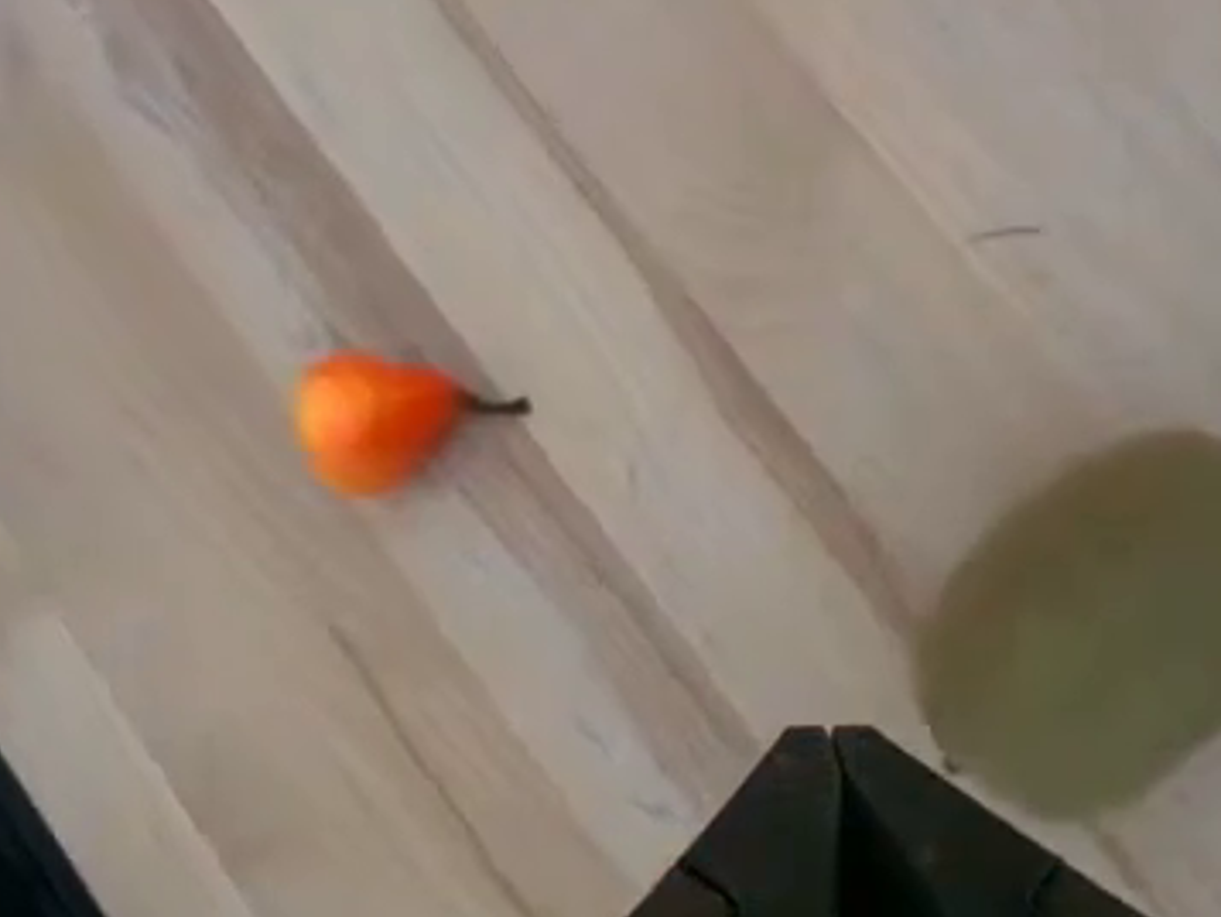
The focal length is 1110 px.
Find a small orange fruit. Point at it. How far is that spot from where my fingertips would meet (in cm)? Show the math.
Where the fingertips would meet: at (828, 773), depth ≈ 10.9 cm
Small orange fruit: at (377, 422), depth ≈ 23.3 cm
Ahead = object depth − fingertip depth = 23.3 − 10.9 = 12.4 cm
Right of the fingertips ≈ -8.2 cm
Down from the fingertips ≈ -5.2 cm
Straight-line distance = √(ahead² + right² + down²) = √(12.4² + (-8.2)² + (-5.2)²) = 15.7 cm
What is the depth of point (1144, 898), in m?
0.216
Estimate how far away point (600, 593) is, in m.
0.247
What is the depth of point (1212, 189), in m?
0.201
